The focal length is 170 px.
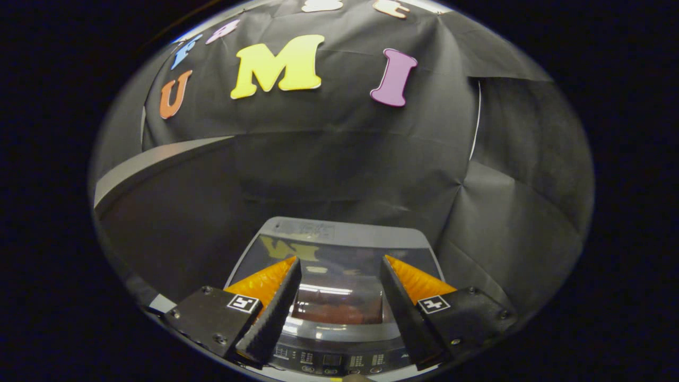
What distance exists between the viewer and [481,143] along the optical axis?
16.93 inches

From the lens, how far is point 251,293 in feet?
0.251

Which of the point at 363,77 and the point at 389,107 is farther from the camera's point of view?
the point at 389,107

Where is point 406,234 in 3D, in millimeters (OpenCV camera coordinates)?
(122, 93, 310)

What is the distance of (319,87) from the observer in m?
0.473

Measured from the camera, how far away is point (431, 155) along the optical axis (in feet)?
1.880

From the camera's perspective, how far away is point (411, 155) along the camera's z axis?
24.37 inches

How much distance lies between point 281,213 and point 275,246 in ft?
1.582

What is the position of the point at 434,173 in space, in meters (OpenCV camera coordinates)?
(0.346, -0.085, 0.586)

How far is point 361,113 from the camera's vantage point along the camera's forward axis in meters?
0.546

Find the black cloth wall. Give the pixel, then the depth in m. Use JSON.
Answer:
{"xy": [345, 148], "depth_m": 0.612}

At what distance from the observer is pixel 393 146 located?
619 mm

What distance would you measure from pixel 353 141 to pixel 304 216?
1.417ft

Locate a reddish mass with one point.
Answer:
(340,313)

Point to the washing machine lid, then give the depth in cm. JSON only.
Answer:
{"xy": [340, 249], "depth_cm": 28.9}

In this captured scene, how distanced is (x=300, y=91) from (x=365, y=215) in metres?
0.649

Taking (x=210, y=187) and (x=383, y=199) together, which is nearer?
(x=210, y=187)

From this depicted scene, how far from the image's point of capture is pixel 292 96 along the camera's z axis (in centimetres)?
48.4

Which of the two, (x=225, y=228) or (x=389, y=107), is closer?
(x=225, y=228)

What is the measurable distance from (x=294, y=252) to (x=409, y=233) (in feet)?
0.730
